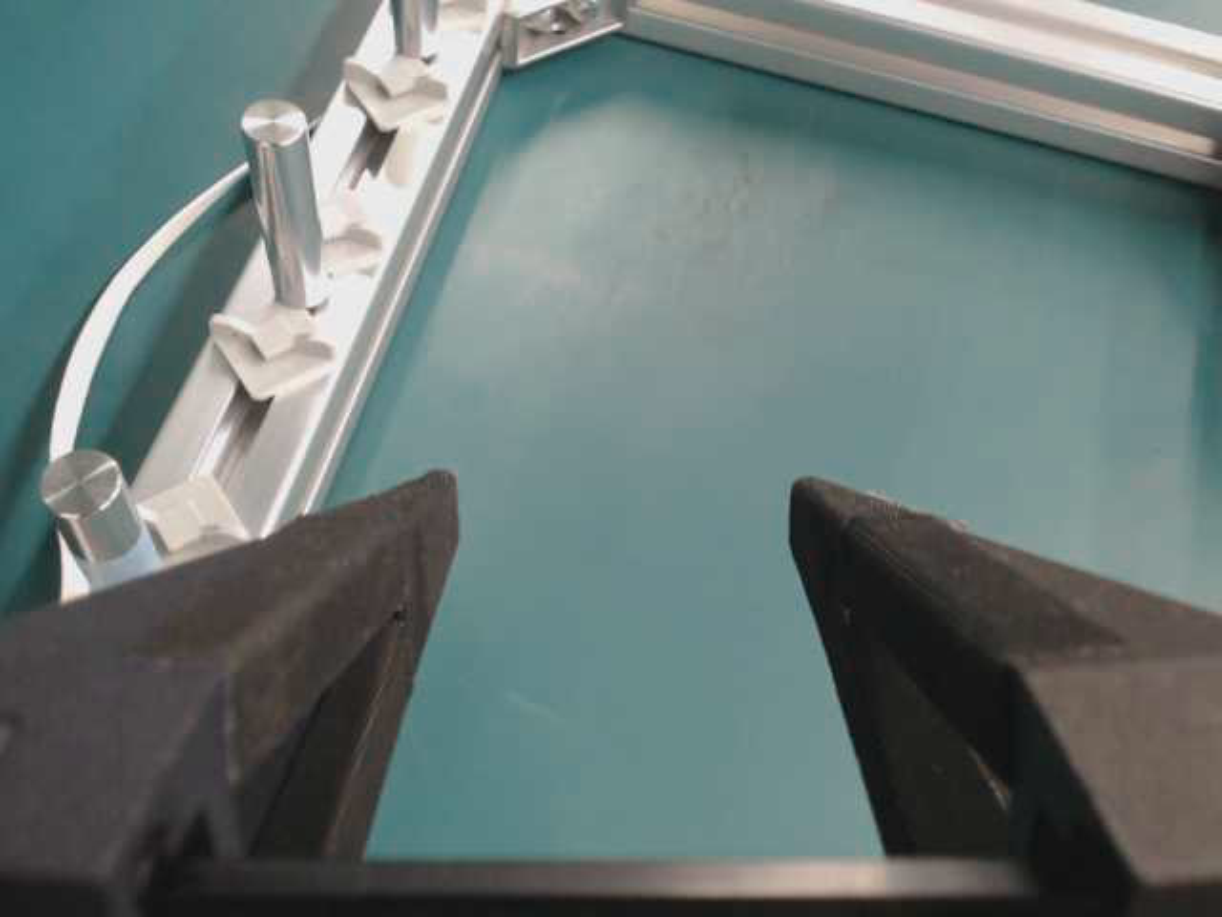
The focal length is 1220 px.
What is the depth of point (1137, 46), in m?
0.348
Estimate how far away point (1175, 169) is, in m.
0.360
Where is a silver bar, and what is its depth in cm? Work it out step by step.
Pixel: (273, 125)
Edges: (257, 207), (315, 200)
Span in the image = √((315 - 257)² + (207 - 200)²) = 58 px
Physical span ≈ 1.1 cm
Distance = focal length · physical span / span in the image = 1220 · 1.1 / 58 = 23.1 cm
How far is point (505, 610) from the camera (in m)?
0.271
